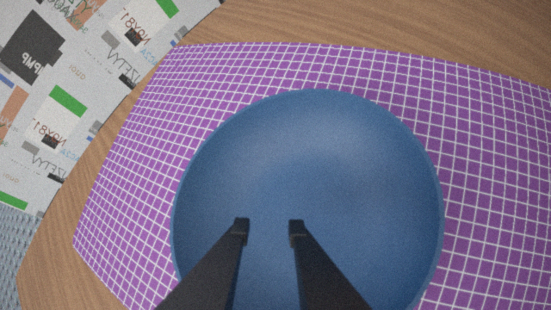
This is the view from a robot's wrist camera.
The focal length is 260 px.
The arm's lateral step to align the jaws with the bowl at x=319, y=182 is 3.3 cm right.
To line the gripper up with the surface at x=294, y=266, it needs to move 1.5 cm right.
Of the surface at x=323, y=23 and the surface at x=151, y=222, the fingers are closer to the surface at x=151, y=222.
